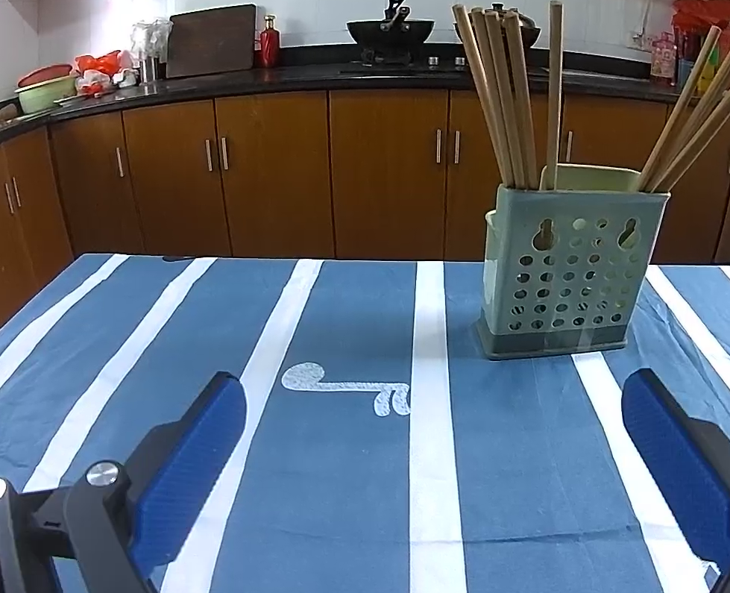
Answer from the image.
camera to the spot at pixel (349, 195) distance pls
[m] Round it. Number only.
1.5
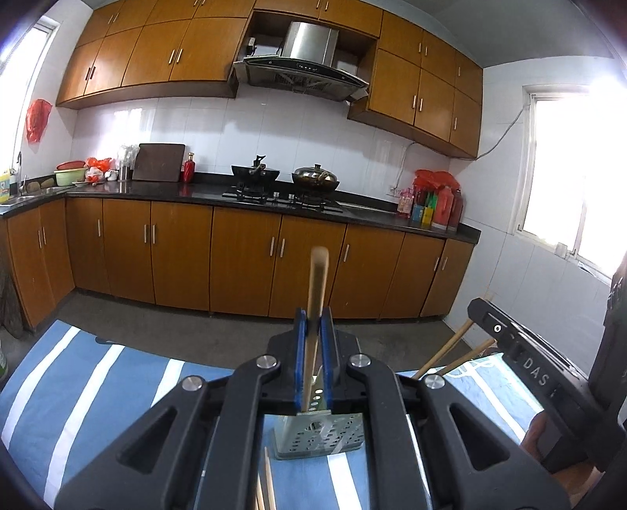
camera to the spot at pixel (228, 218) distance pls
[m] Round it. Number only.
1.2
